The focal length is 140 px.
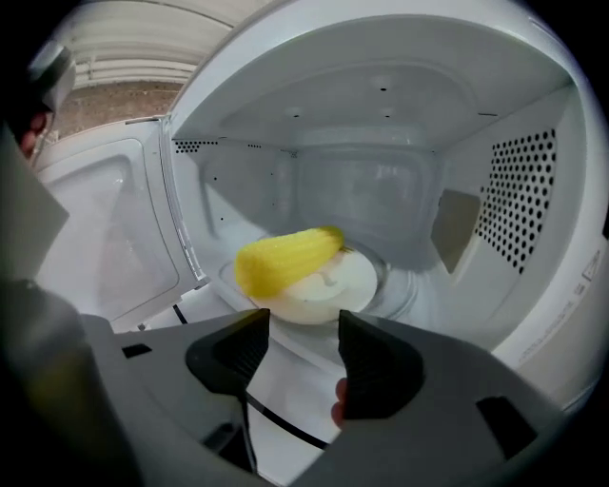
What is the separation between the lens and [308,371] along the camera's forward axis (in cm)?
11.2
